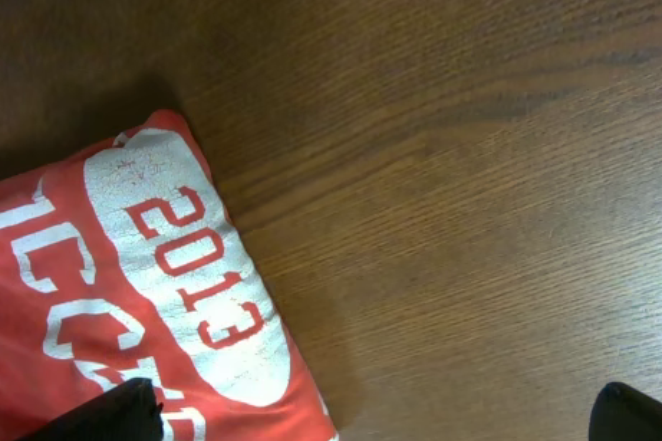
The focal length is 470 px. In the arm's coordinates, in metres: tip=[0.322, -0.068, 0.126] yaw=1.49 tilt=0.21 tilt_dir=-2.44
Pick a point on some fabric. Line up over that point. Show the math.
Fabric: pixel (94, 290)
Going straight down, the gripper lands at: (419, 230)
Gap right in the image ≈ -0.145 m
Gap up in the image ≈ -0.024 m
Image right, in the arm's axes = (cos(yaw), sin(yaw)) = (cos(1.49), sin(1.49)) = (0.081, 0.997)
Image up, in the arm's axes = (-sin(yaw), cos(yaw)) = (-0.997, 0.081)
Move = gap right × image right + gap up × image up = -0.145 × (0.081, 0.997) + (-0.024) × (-0.997, 0.081) = (0.012, -0.147) m
Goal = tip + move = (0.322, -0.068) + (0.012, -0.147) = (0.334, -0.215) m
Length of the move = √(0.012² + (-0.147)²) = 0.147 m
Lined up before the move (within 0.02 m)? 0.147 ≥ 0.02, so no
